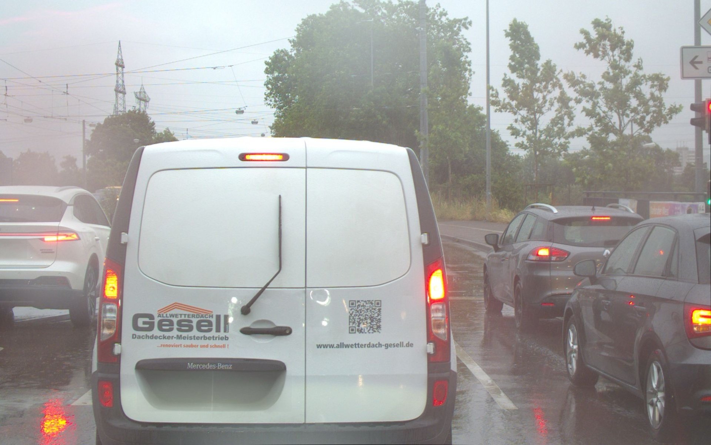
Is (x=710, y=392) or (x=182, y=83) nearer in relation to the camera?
(x=182, y=83)

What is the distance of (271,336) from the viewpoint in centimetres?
578

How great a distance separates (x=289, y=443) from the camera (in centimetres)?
570

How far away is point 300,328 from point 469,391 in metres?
0.82

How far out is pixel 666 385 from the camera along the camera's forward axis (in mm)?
7700

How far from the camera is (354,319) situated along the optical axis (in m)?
5.79

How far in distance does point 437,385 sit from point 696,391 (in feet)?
7.16

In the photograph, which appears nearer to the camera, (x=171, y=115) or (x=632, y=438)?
(x=171, y=115)

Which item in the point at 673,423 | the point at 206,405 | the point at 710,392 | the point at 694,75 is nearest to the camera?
the point at 206,405

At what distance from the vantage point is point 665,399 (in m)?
7.62

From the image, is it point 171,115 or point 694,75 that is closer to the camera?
point 171,115

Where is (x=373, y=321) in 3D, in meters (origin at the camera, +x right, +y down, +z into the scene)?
(0.09, 0.47, 5.78)

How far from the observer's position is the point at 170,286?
19.0ft

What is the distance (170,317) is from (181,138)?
813 mm

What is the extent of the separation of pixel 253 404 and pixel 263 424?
4.1 inches

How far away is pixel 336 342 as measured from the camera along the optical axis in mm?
5765

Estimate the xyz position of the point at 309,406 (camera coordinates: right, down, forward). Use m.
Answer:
(-0.20, 0.85, 5.73)

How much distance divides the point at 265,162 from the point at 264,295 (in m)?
0.60

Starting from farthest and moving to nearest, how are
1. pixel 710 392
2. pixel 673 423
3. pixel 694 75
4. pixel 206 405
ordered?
pixel 694 75 > pixel 673 423 > pixel 710 392 > pixel 206 405

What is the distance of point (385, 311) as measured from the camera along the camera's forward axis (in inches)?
230

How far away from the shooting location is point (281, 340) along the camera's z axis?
5744mm

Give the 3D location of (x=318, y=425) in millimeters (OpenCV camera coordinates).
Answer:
(-156, 930, 5737)

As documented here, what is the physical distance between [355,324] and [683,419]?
2603 millimetres
